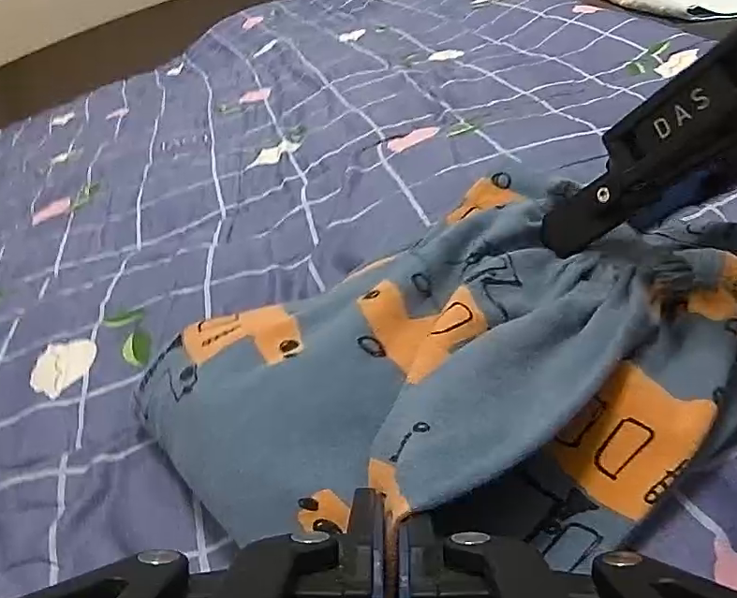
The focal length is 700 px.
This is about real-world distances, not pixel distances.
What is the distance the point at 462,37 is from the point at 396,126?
32.4 cm

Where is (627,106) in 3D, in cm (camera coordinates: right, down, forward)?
(18.4, -14.0, 46.5)

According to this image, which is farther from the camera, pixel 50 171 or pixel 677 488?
pixel 50 171

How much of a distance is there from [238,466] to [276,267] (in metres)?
0.191

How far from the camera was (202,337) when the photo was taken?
257mm

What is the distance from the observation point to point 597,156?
1.272 feet

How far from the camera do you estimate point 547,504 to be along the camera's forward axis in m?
0.171

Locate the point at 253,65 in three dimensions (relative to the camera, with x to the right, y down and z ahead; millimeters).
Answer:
(-163, -330, 945)

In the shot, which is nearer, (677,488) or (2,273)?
(677,488)

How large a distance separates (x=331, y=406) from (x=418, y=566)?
0.109m

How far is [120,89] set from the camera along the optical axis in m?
1.165

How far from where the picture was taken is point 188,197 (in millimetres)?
537

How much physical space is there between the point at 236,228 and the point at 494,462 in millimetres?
332

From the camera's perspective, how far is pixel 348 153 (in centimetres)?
50.1

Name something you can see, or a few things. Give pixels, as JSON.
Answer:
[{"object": "crumpled blue-and-orange pants", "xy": [476, 369]}]

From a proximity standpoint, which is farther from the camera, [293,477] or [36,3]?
[36,3]

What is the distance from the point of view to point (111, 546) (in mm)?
235

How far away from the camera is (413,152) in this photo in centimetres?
45.6
